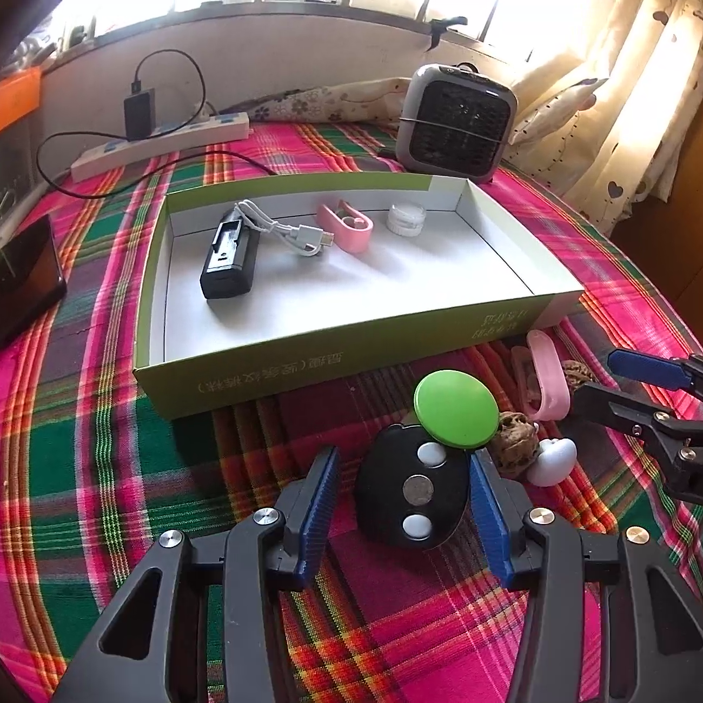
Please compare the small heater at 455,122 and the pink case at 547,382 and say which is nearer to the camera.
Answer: pink case
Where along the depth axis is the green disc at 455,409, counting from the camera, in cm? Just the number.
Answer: 11.9
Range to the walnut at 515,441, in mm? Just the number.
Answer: 122
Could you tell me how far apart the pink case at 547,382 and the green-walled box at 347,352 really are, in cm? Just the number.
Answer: 9.6
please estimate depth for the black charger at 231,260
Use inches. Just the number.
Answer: 5.8
